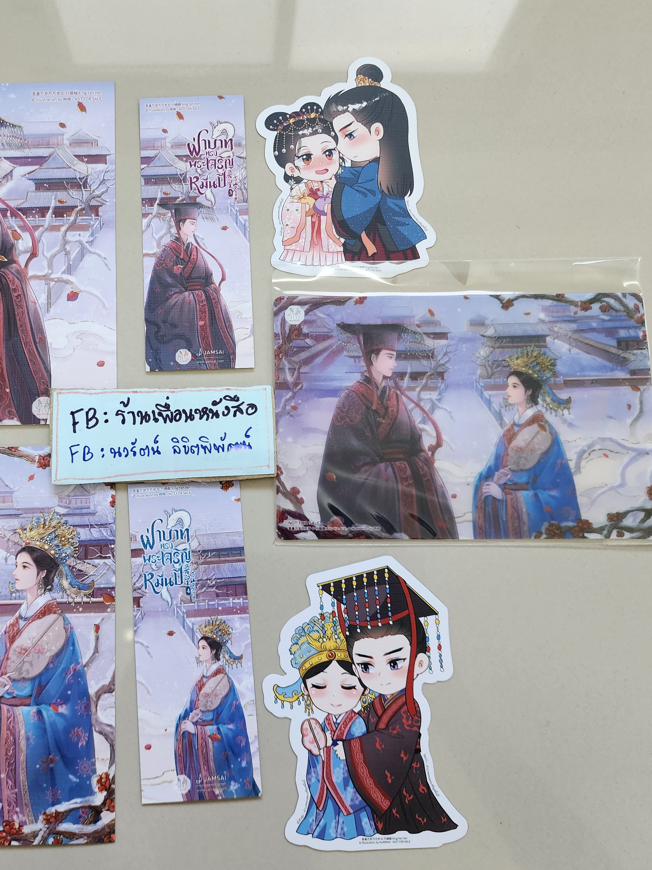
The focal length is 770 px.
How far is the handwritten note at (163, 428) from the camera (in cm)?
31.5
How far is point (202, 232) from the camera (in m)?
0.33
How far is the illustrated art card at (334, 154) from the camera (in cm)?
33.3
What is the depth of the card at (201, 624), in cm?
30.4
